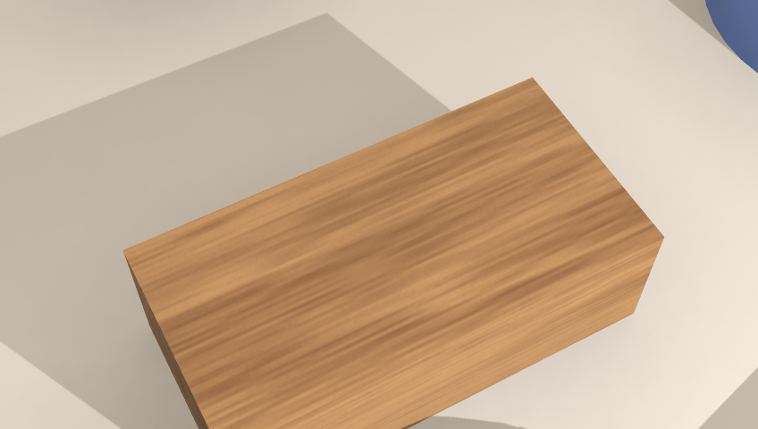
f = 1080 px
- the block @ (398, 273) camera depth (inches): 8.9
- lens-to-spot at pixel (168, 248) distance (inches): 9.0
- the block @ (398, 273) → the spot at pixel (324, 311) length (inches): 0.7
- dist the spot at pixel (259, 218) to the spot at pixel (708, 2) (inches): 6.3
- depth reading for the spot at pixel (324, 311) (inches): 8.7
